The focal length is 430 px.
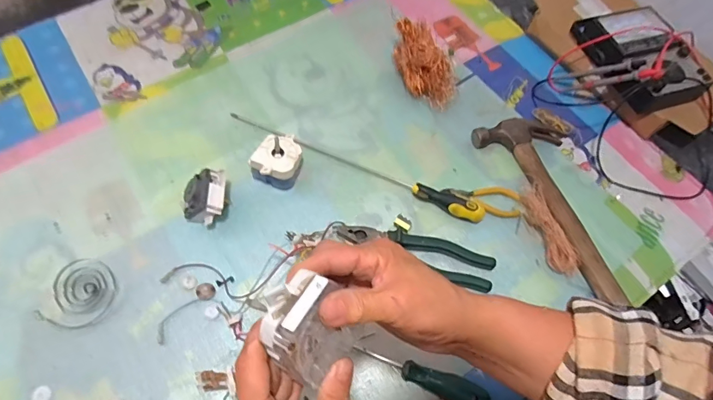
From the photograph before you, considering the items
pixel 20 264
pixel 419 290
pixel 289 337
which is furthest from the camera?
pixel 20 264

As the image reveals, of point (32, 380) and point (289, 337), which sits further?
point (32, 380)

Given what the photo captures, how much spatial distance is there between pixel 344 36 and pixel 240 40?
0.565ft

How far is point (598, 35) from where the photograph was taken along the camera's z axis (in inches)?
24.99

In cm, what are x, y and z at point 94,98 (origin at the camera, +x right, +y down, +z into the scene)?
(-39.8, -15.4, 64.8)

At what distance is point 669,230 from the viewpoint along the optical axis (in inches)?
22.91

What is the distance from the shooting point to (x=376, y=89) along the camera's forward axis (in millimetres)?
667

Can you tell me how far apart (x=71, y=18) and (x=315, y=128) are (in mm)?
462

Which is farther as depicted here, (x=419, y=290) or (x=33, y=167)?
(x=33, y=167)

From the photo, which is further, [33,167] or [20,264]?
[33,167]

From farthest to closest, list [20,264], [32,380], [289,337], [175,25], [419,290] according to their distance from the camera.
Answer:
[175,25]
[20,264]
[32,380]
[419,290]
[289,337]

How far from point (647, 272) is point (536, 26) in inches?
16.39

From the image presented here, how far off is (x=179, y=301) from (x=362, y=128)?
0.34 meters

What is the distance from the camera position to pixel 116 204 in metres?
0.57

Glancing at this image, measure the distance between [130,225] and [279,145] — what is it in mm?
221

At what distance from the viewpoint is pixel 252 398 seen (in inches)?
10.22

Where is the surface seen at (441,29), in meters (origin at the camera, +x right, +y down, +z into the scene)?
(0.147, -0.295, 0.736)

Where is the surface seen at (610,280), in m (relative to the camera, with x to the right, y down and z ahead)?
(0.307, 0.098, 0.518)

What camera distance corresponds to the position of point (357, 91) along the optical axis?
665mm

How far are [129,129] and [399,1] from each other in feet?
1.63

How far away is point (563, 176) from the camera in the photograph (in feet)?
1.97

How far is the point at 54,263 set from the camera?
531 mm

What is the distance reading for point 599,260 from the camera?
1.741 ft
